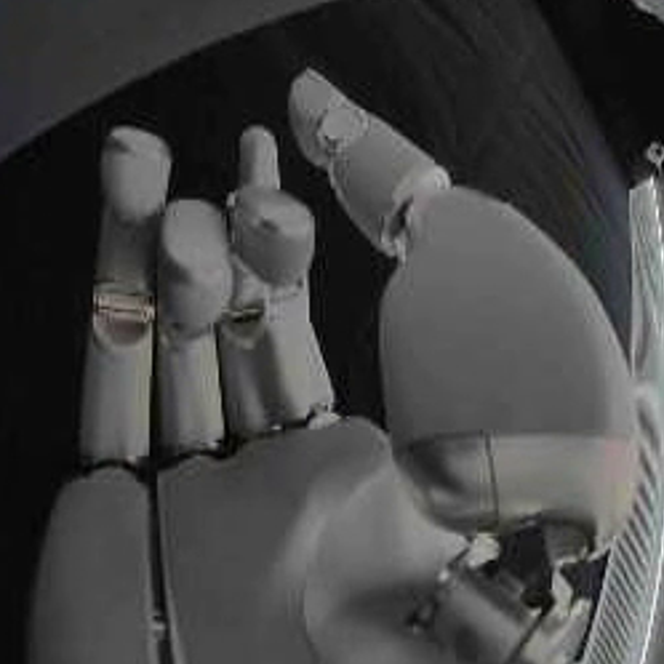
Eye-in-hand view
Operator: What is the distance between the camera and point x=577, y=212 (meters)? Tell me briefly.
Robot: 1.82 m from the camera.
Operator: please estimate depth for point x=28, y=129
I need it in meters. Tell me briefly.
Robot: Looks like 0.18 m.
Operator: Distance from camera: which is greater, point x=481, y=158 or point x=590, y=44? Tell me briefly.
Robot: Point x=590, y=44 lies farther out.
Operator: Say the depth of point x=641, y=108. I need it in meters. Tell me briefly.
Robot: I'd estimate 2.10 m.
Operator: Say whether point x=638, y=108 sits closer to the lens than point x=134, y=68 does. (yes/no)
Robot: No
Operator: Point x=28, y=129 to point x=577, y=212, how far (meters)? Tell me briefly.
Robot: Somewhere around 2.40 m.
